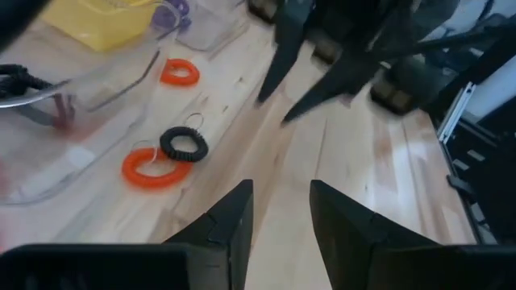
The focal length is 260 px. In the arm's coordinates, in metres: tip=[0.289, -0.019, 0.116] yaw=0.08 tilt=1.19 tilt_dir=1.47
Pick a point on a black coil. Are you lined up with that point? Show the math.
Black coil: pixel (178, 155)
Spot straight below the gripper: (204, 289)
Gap right in the image ~ -0.045 m
Gap up in the image ~ 0.098 m
Image right, in the arm's axes = (cos(yaw), sin(yaw)) = (cos(0.08), sin(0.08)) = (0.997, 0.080)
Image up, in the arm's axes = (-sin(yaw), cos(yaw)) = (-0.080, 0.997)
Move = gap right * image right + gap up * image up = -0.045 * (0.997, 0.080) + 0.098 * (-0.080, 0.997) = (-0.053, 0.094) m
New position = tip + move = (0.289, -0.019) + (-0.053, 0.094) = (0.236, 0.075) m
Length of the move = sqrt((-0.053)**2 + 0.094**2) = 0.108 m
Lined up (within 0.02 m)? 0.108 >= 0.02, so no
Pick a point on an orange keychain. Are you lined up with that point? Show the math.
Orange keychain: pixel (176, 64)
Spot straight below the gripper: (204, 289)
Gap right in the image ~ -0.081 m
Gap up in the image ~ 0.250 m
Image right, in the arm's axes = (cos(yaw), sin(yaw)) = (cos(0.08), sin(0.08)) = (0.997, 0.080)
Image up, in the arm's axes = (-sin(yaw), cos(yaw)) = (-0.080, 0.997)
Move = gap right * image right + gap up * image up = -0.081 * (0.997, 0.080) + 0.250 * (-0.080, 0.997) = (-0.101, 0.243) m
New position = tip + move = (0.289, -0.019) + (-0.101, 0.243) = (0.188, 0.224) m
Length of the move = sqrt((-0.101)**2 + 0.243**2) = 0.263 m
Lined up (within 0.02 m)? 0.263 >= 0.02, so no
